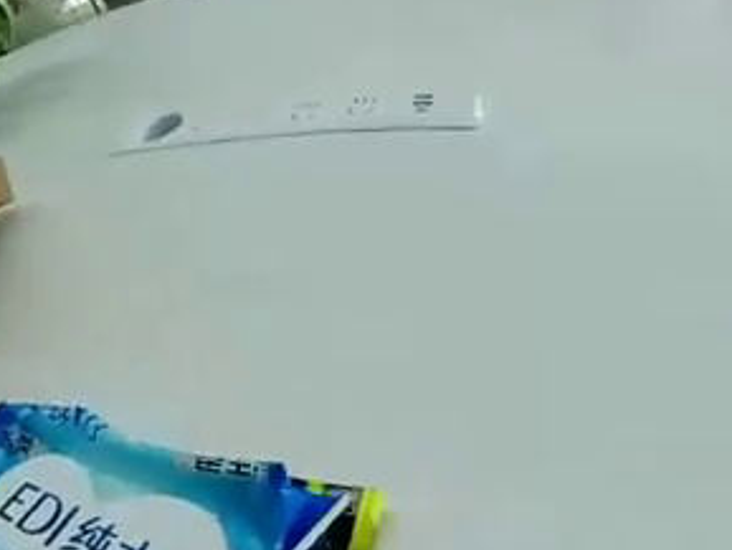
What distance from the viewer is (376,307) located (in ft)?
0.762

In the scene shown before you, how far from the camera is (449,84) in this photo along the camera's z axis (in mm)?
367

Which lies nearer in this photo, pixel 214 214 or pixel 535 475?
pixel 535 475

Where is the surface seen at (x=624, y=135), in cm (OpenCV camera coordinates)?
(16.2, -8.9, 29.7)

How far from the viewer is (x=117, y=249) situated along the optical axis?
0.984 ft

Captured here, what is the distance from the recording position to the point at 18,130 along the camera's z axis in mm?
525

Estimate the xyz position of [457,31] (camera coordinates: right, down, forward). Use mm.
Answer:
(88, -218, 442)

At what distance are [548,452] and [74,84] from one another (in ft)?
2.214

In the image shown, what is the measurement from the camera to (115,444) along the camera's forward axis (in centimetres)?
15.3

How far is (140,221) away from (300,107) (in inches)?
5.69

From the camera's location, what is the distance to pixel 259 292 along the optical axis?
25.1 centimetres

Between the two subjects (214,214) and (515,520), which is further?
(214,214)

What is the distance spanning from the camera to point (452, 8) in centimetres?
48.8

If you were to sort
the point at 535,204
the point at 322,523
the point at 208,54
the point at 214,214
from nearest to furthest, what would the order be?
1. the point at 322,523
2. the point at 535,204
3. the point at 214,214
4. the point at 208,54

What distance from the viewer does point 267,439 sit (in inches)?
7.64

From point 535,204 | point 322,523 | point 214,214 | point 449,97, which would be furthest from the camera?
point 449,97

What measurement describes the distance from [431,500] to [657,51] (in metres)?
0.409

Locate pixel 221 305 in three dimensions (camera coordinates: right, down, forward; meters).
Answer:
(-0.069, 0.014, 0.249)

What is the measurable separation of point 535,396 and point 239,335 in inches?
5.12

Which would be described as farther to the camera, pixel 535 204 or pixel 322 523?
pixel 535 204

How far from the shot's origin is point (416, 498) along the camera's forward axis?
0.169 meters

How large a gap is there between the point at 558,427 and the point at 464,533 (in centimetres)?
5.2

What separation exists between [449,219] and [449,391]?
99mm
